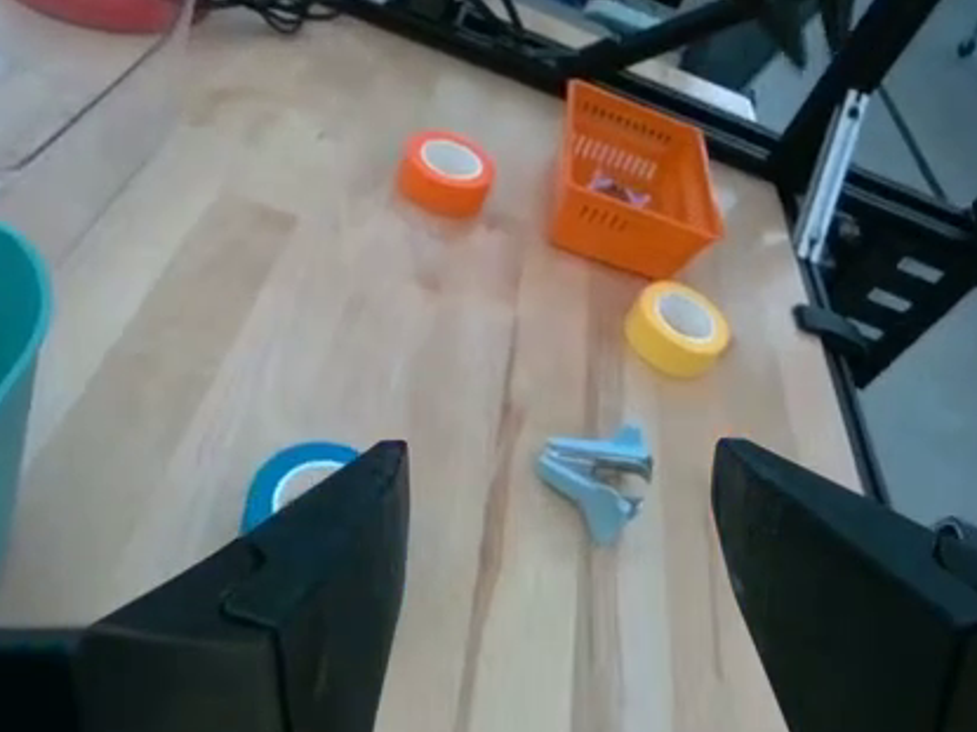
Input: Does the tape roll @ [674, 325] have a width smaller than 0.1 metres? Return a boolean.
Output: True
Input: Hey, how would you shift the tape roll @ [674, 325] so it ends up where the orange basket @ [636, 220] is? Use the camera's left/right, up/down and forward/back. No need to be exact.
Output: Left by 0.02 metres, up by 0.07 metres, forward by 0.03 metres
